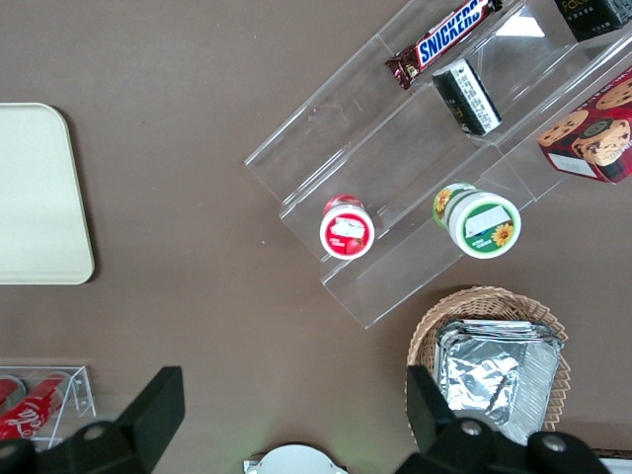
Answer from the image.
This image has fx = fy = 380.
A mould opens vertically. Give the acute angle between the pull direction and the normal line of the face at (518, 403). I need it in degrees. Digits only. 2
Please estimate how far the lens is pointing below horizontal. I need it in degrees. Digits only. 73
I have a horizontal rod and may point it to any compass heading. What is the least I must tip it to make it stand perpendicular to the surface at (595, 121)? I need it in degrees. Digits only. 2
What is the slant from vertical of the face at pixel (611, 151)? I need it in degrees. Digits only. 87
